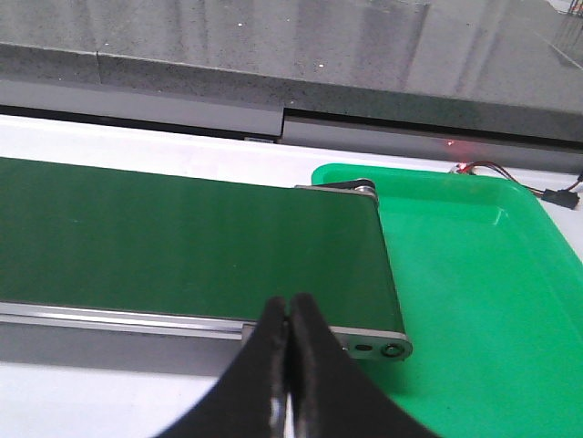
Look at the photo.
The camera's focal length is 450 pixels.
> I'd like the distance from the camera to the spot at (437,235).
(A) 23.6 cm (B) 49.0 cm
(B)
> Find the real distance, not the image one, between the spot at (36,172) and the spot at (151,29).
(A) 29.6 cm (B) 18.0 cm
(A)
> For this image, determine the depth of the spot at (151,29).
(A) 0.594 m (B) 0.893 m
(A)
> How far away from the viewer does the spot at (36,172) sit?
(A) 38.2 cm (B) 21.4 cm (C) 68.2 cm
(A)
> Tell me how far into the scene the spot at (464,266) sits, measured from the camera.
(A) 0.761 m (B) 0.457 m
(B)
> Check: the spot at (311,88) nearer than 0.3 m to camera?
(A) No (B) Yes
(A)
